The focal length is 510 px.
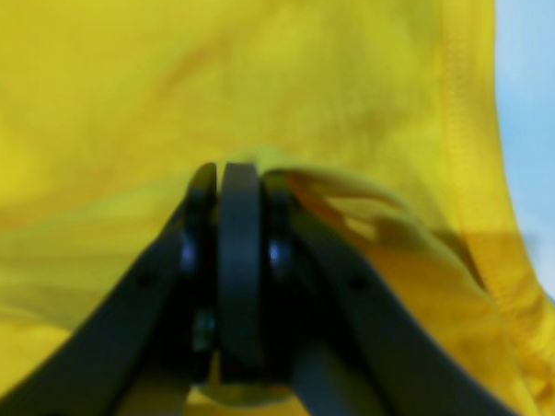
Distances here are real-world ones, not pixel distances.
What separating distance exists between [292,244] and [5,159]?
15.5 centimetres

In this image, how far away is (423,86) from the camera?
0.17 meters

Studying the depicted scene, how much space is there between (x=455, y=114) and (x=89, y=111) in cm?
13.0

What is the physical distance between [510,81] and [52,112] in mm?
163

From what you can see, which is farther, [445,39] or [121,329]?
[445,39]

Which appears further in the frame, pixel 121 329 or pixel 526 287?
pixel 526 287

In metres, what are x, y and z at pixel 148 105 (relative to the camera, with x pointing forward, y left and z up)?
(0.184, 0.047, 0.037)

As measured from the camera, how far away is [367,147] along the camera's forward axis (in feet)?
0.54

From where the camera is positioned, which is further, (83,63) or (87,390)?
(83,63)

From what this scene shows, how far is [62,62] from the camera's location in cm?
19.9

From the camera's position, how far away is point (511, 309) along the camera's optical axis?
0.541 feet

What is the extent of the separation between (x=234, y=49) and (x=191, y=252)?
11.5cm

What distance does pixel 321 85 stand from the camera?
0.18m

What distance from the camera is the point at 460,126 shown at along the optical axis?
0.556ft

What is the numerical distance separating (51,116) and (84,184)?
1.21 inches

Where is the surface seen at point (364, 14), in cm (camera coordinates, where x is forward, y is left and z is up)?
(17.7, -2.9, 6.5)

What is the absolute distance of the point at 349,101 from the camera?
6.76 inches

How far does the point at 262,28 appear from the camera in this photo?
184mm

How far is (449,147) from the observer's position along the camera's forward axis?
169mm

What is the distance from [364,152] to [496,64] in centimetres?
5.0

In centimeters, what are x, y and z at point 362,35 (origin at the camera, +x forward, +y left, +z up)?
(17.8, -2.8, 5.8)
